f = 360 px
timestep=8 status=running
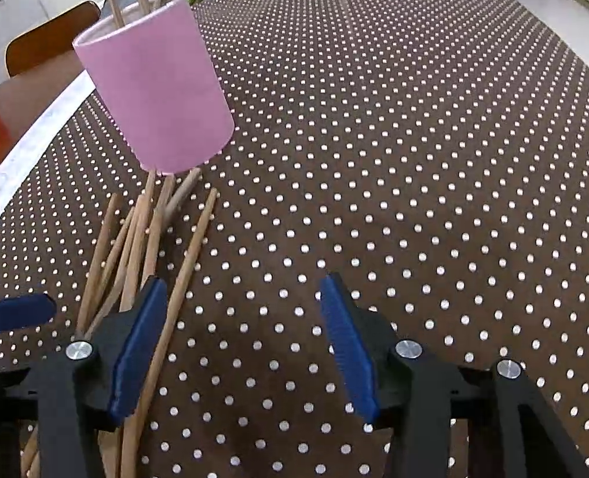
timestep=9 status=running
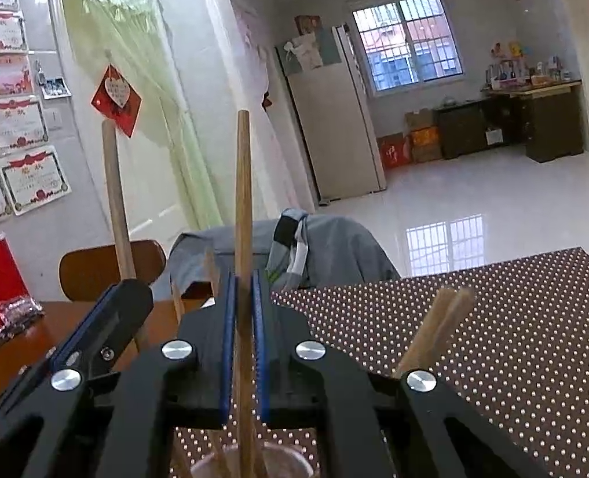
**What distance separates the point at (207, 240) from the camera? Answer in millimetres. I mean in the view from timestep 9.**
Around 763 mm.

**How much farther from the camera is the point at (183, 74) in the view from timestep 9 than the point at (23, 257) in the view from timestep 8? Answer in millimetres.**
1828 mm.

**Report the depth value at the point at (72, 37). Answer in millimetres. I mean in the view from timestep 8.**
Around 707 mm.

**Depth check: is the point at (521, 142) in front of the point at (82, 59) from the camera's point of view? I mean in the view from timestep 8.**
No.

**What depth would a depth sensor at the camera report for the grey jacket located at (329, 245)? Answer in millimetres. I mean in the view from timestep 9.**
Around 660 mm.

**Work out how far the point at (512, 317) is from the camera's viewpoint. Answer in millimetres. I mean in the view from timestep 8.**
Around 138 mm.

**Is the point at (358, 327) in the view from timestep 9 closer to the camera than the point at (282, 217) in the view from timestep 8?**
No.

